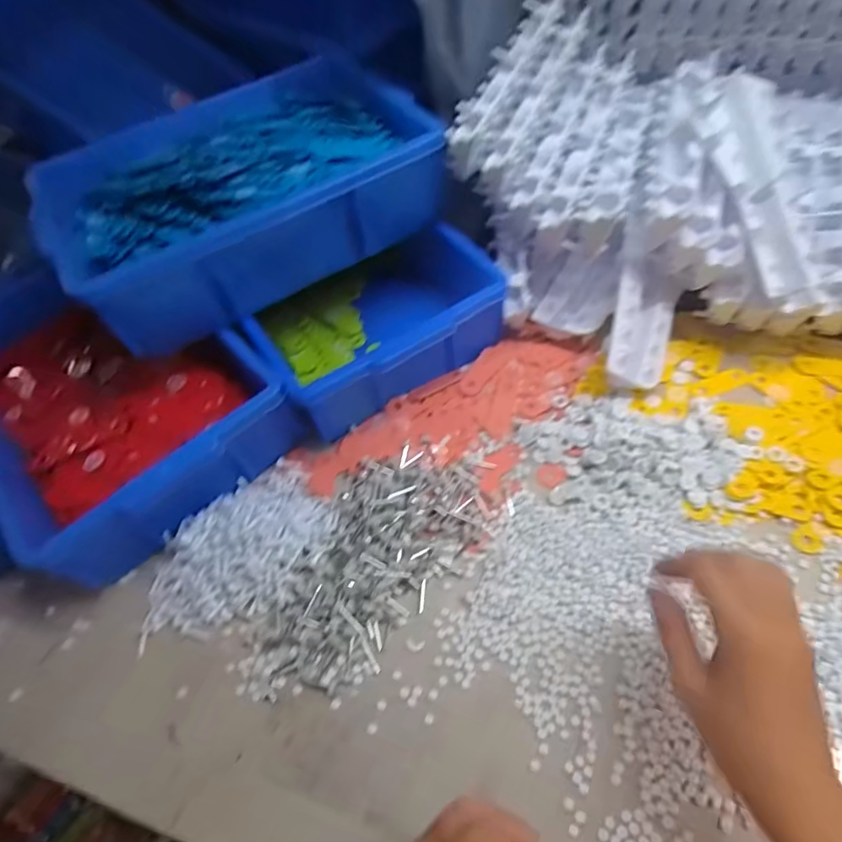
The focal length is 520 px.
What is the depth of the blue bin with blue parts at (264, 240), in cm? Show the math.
Endpoints: (58, 278), (440, 122)
Physical size ≈ 43.7 cm
Size in the image = √((440 - 58)² + (278 - 122)²) = 413 px
Distance from the camera = focal length × physical size / size in the image = 520 × 43.7 / 413 = 55.0 cm
